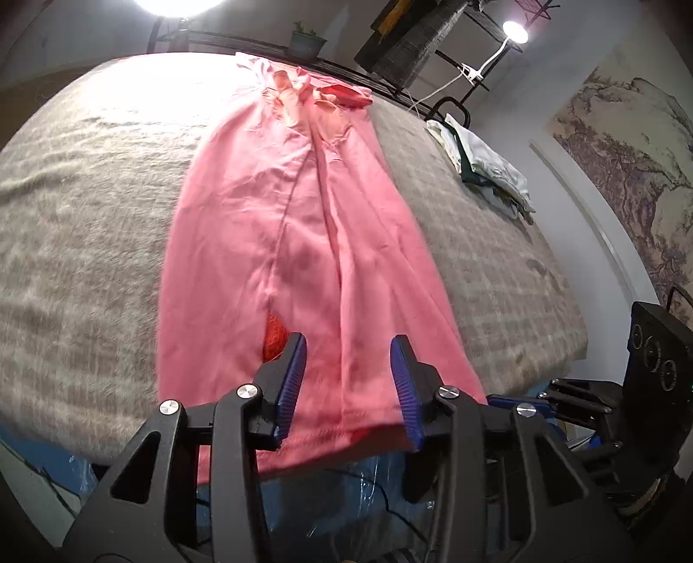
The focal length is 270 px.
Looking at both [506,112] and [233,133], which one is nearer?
[233,133]

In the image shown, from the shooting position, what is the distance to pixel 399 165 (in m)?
0.349

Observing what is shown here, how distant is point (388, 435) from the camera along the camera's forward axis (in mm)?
146

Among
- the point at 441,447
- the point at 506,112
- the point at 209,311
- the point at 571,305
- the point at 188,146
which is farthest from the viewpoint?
the point at 506,112

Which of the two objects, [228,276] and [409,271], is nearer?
[228,276]

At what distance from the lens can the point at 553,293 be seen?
1.369 feet

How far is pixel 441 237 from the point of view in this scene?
0.990ft

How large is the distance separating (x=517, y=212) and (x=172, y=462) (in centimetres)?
67.4

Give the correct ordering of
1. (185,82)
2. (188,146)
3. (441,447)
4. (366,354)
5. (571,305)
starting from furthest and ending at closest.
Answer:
1. (571,305)
2. (185,82)
3. (188,146)
4. (366,354)
5. (441,447)

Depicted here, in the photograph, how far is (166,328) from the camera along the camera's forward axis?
0.127 m

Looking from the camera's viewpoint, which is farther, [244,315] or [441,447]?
[244,315]

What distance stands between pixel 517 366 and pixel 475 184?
0.346m

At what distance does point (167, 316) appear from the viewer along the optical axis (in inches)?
5.13

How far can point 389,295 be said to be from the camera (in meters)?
0.201

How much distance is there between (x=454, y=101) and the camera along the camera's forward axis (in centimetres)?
107.9

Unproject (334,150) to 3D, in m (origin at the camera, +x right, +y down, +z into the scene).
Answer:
(-0.012, -0.150, 0.287)

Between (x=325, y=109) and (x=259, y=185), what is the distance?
0.196 metres

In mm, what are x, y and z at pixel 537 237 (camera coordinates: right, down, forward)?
(515, -108, 560)

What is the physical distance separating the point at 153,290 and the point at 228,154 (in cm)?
14.6

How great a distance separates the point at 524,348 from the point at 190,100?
53.5 centimetres

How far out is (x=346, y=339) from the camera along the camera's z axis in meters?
0.170

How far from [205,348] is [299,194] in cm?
15.1

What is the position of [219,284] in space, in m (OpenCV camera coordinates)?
(-0.081, 0.005, 0.157)
